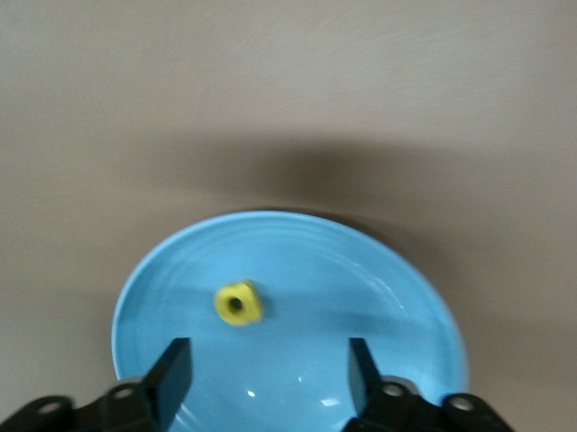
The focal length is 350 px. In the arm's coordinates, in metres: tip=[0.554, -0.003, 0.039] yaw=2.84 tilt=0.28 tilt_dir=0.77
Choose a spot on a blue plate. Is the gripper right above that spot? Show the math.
Blue plate: at (379, 288)
Spot straight below the gripper: (282, 306)
Gap right in the image ≈ 0.053 m
Gap up in the image ≈ 0.015 m
Image right, in the arm's axes = (cos(yaw), sin(yaw)) = (cos(2.84), sin(2.84)) = (-0.955, 0.297)
Image up, in the arm's axes = (-sin(yaw), cos(yaw)) = (-0.297, -0.955)
Move = gap right · image right + gap up · image up = 0.053 · (-0.955, 0.297) + 0.015 · (-0.297, -0.955) = (-0.055, 0.001) m
New position = tip + move = (0.554, -0.003) + (-0.055, 0.001) = (0.499, -0.002) m
Distance to move = √((-0.055)² + 0.001²) = 0.055 m
Lined up (within 0.02 m)? 0.055 ≥ 0.02, so no
